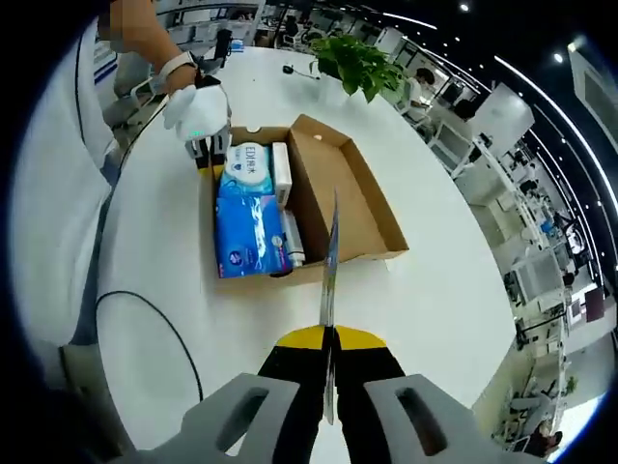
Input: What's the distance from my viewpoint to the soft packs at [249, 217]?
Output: 0.278 m
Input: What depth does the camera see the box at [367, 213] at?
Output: 0.390 m
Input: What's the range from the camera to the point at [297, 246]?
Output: 0.315 m
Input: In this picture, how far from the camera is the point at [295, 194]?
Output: 0.343 m
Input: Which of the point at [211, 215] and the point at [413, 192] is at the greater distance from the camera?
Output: the point at [413, 192]
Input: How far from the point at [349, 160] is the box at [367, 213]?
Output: 0.144 m
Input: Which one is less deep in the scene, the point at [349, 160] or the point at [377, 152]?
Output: the point at [349, 160]
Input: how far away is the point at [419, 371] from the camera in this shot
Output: 0.302 m
